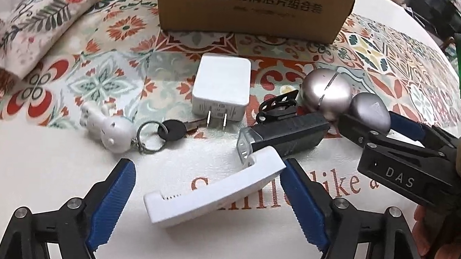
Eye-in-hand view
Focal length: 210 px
Question: Sweeping the floral tissue pouch farther from the white charger: fingers go on which side of the floral tissue pouch, right or left, in the camera view?
Answer: right

Question: If the photo were rotated 180 degrees, which side of the floral tissue pouch would the black clip be on, right or left?
Answer: left

